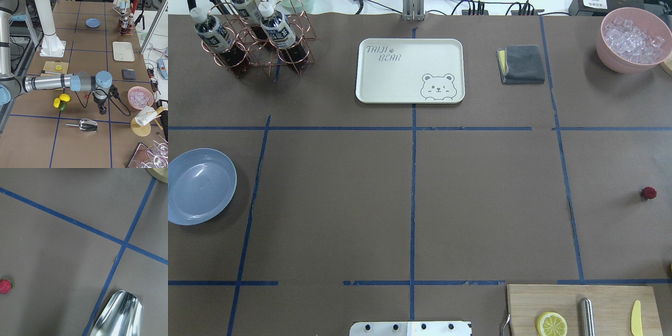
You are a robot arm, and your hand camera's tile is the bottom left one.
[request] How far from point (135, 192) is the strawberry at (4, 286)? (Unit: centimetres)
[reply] Around 34.2 centimetres
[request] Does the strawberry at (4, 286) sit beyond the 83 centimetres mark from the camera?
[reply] No
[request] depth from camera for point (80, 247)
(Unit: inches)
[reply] Around 14.0 inches
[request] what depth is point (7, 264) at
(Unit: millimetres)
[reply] Around 361 millimetres
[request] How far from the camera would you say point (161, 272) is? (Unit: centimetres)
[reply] Around 34.9 centimetres
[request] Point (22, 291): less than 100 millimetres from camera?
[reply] No
